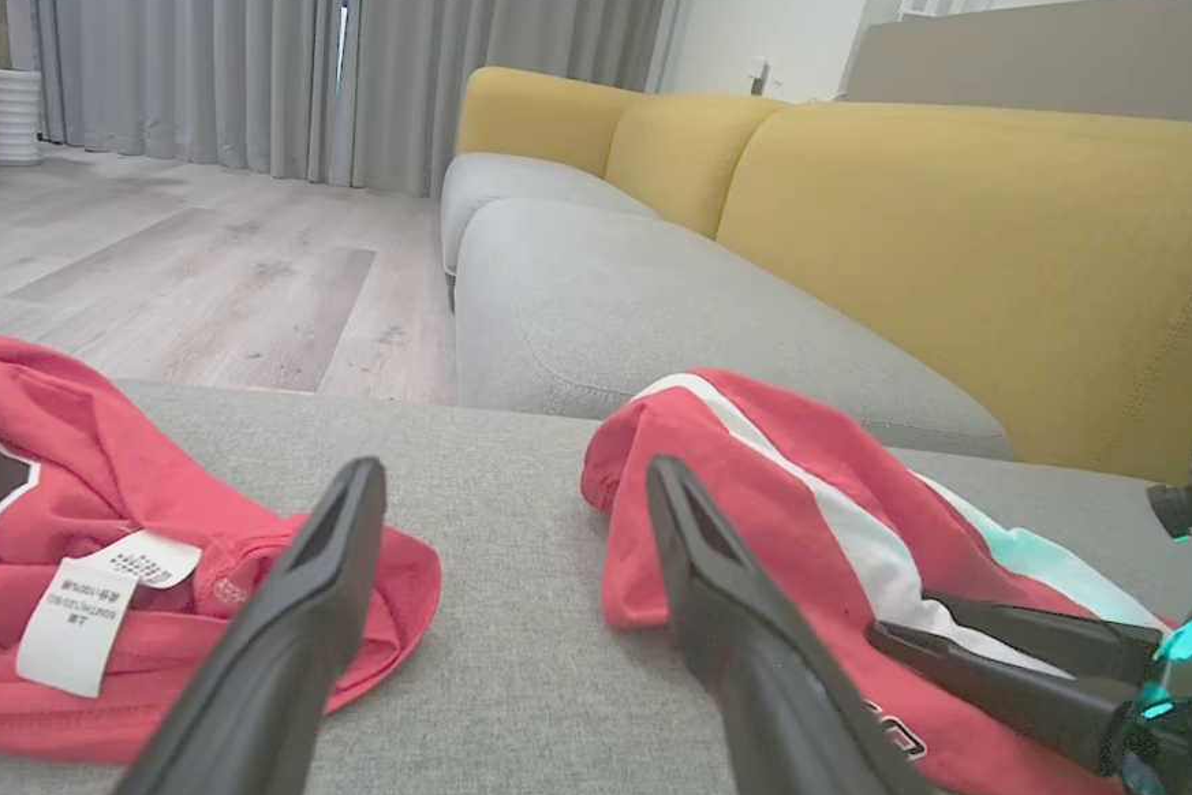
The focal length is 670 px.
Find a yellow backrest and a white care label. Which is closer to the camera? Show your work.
Yellow backrest: pixel (1120, 267), depth ~ 66.9 cm
White care label: pixel (77, 618), depth ~ 17.9 cm
Compare the depths: 17.9 < 66.9
Closer: white care label
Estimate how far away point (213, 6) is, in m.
3.02
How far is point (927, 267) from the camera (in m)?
0.93
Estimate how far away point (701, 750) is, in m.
0.21
